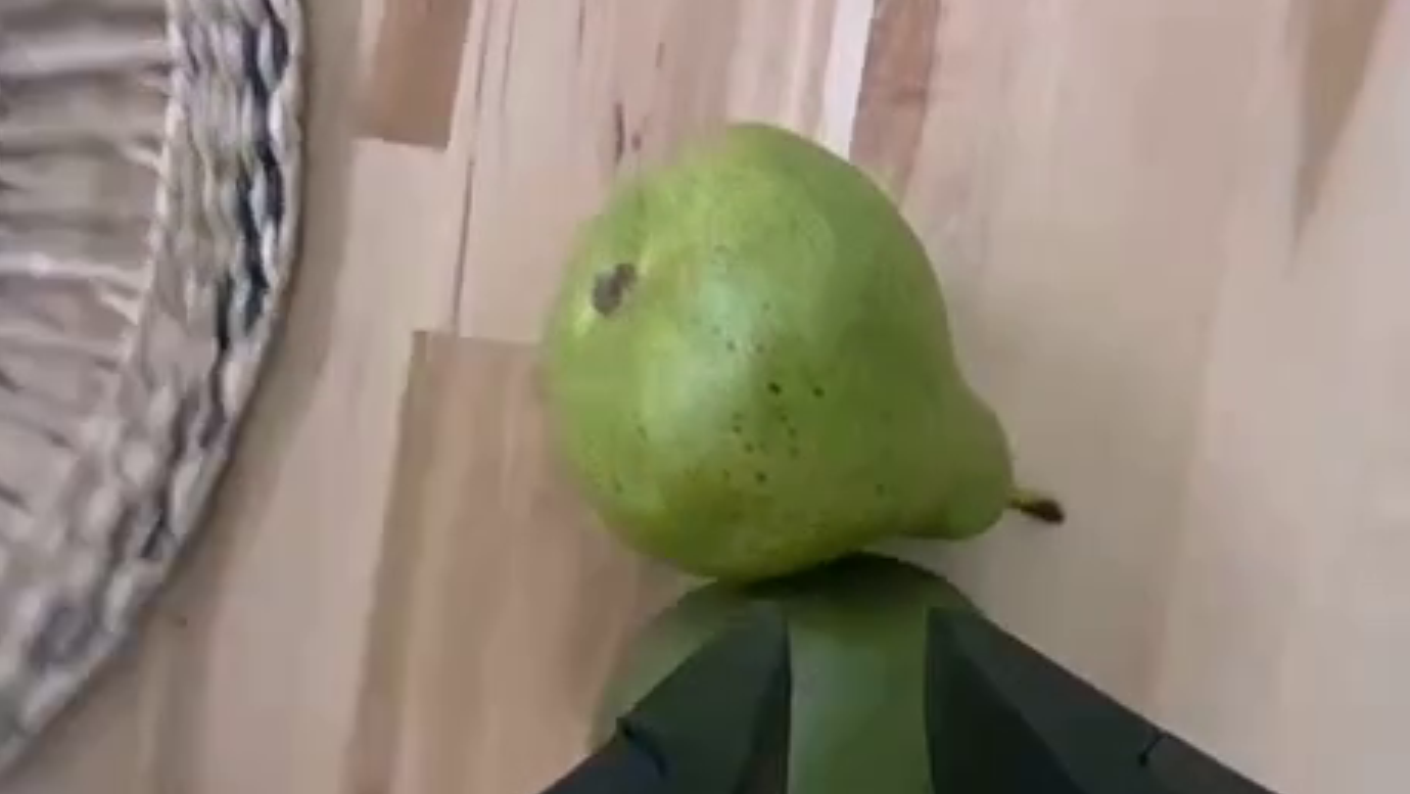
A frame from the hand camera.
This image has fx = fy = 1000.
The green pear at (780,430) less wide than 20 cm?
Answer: Yes
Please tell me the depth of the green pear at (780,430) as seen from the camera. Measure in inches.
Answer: 6.2
